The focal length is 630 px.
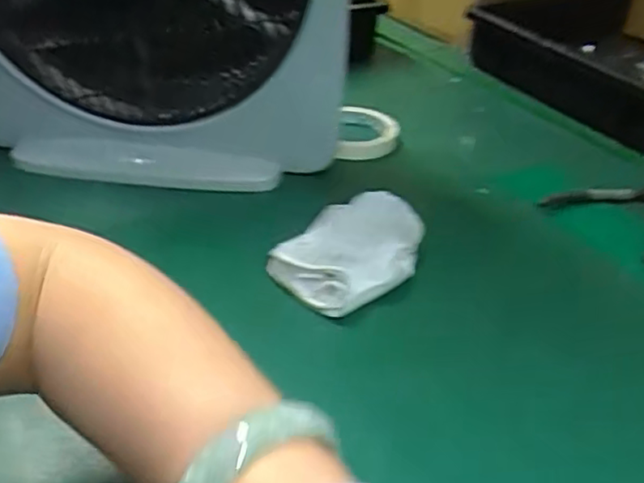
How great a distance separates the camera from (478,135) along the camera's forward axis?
28.05 inches

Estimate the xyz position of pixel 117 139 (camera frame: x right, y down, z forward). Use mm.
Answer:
(-194, -96, 597)

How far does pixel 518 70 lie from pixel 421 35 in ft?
0.616

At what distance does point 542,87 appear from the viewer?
30.96 inches

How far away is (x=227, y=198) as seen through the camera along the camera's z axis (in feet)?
1.917

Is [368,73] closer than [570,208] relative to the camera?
No

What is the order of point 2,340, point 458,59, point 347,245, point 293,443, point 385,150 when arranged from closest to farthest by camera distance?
point 293,443, point 2,340, point 347,245, point 385,150, point 458,59

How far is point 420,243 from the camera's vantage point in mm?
503

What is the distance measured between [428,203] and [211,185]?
0.656 feet

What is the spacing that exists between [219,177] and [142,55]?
0.131 m

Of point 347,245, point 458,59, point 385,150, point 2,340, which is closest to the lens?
point 2,340

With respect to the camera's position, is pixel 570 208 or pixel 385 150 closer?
pixel 570 208

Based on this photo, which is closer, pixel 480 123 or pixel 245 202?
pixel 245 202

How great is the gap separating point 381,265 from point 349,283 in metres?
0.036

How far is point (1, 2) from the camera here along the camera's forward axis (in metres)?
0.548

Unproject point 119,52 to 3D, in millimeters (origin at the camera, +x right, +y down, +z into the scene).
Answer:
(-187, -175, 583)

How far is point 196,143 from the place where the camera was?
1.960ft

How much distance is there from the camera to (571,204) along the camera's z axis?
583mm

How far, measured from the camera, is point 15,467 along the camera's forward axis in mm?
342

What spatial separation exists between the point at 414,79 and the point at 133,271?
69.0 centimetres

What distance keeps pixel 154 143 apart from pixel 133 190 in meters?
0.048

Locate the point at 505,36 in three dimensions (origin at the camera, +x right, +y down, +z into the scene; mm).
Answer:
(212, -237, 735)

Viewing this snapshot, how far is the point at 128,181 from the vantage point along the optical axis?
58.8 cm
